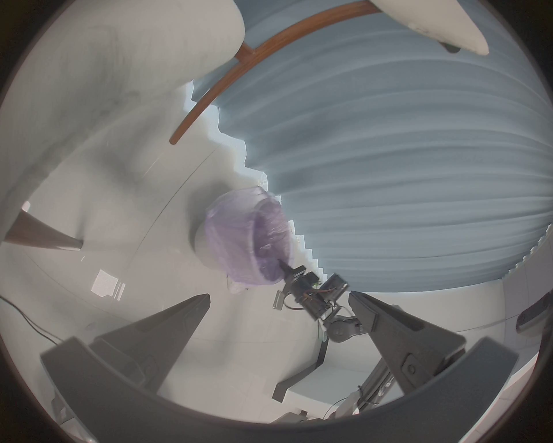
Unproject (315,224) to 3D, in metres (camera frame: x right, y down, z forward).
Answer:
(0.247, 0.012, 0.934)

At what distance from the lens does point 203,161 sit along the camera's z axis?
51.1 cm

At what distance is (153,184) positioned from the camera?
0.360m

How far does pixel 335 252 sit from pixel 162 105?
1.362 meters

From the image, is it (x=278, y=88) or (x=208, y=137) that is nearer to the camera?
(x=278, y=88)

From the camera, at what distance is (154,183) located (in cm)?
36.4

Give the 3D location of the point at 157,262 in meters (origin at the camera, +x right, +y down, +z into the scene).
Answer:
(-0.352, 0.119, 0.360)

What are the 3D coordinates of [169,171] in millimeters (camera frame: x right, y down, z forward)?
(-348, -165, 403)

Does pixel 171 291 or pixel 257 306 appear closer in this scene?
pixel 171 291

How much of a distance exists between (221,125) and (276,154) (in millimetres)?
254

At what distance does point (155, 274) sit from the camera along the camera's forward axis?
34.8cm

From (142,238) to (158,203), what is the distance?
0.381 feet

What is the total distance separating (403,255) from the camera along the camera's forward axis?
0.909 metres

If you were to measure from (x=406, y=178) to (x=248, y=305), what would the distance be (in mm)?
892

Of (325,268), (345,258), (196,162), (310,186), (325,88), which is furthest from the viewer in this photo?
(325,268)

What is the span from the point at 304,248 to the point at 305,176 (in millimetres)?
689

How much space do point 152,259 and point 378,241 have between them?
1189 millimetres

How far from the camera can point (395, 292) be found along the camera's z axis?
5.030 ft

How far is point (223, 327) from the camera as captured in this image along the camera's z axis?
0.518m

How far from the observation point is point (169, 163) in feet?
1.316

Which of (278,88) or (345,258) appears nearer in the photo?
(278,88)

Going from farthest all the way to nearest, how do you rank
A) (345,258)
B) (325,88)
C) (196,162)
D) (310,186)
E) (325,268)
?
(325,268), (345,258), (310,186), (196,162), (325,88)

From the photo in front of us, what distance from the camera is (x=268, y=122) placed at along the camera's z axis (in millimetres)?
518
